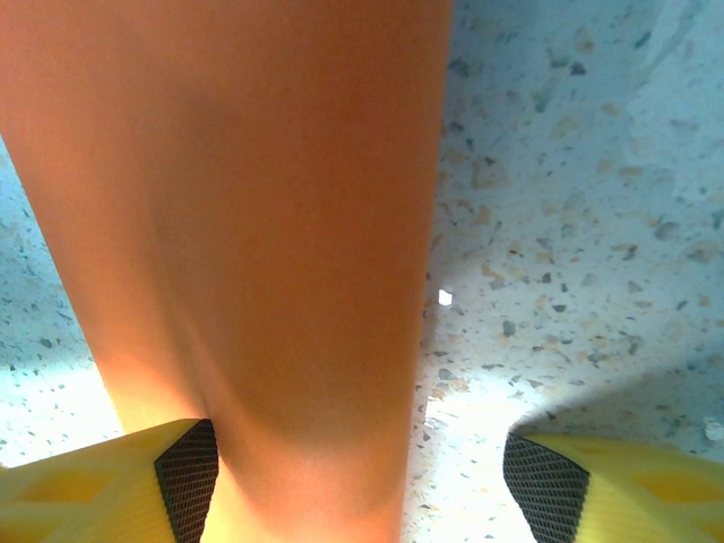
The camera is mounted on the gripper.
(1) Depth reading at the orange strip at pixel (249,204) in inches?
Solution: 2.8 inches
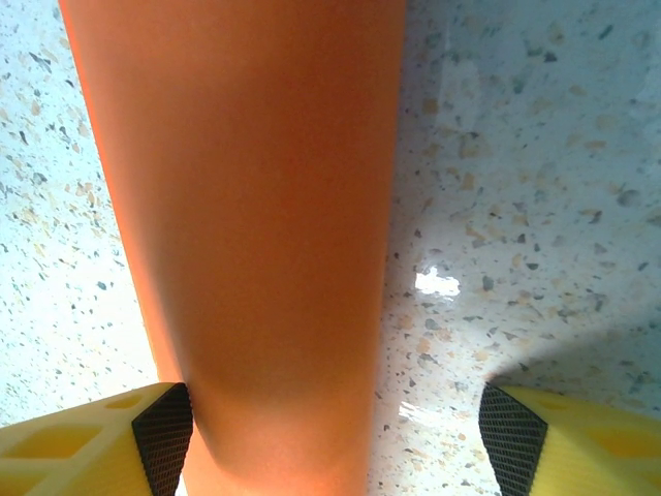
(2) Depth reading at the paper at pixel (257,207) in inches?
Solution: 2.6 inches
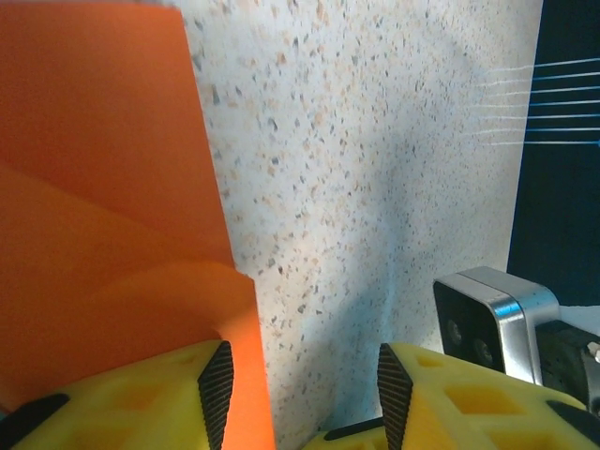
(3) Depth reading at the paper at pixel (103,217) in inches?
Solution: 2.7 inches
